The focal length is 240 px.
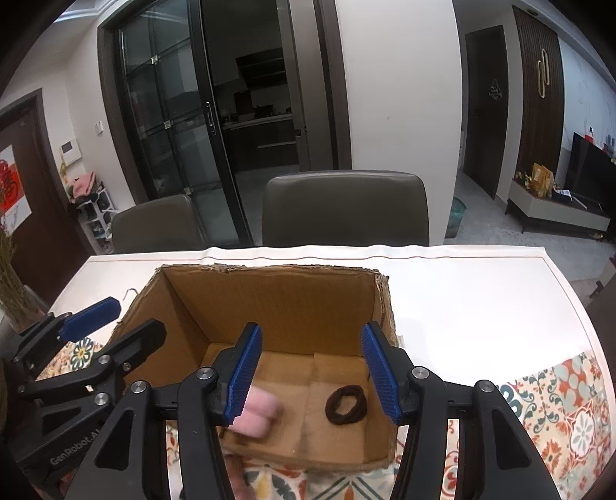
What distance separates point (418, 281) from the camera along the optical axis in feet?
1.21

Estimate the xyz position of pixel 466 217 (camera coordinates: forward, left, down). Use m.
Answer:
(1.812, -1.418, -0.441)

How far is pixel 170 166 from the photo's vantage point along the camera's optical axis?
132.5 cm

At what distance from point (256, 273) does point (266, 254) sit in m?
0.27

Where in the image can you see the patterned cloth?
[570, 415]

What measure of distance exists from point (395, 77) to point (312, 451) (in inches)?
50.26

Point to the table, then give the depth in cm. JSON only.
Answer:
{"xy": [462, 292], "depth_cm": 33.4}

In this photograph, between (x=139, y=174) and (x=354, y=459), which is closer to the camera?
(x=354, y=459)

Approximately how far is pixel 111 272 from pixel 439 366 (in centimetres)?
78.6

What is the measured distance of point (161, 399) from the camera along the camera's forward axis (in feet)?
0.20

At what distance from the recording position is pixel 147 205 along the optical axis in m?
0.54

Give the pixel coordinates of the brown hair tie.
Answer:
(345, 405)

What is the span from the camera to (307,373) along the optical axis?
26.6cm

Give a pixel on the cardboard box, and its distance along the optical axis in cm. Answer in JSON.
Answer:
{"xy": [270, 308], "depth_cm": 23.3}

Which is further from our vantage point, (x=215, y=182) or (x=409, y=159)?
(x=215, y=182)

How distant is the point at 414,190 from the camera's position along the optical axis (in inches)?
17.97

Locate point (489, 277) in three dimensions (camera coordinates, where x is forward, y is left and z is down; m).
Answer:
(0.349, -0.330, 0.022)

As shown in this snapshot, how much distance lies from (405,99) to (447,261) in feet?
3.02

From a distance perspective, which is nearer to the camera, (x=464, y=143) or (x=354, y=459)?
(x=354, y=459)

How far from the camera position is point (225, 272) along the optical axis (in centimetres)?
21.2

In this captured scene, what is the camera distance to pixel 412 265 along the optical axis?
1.310 ft
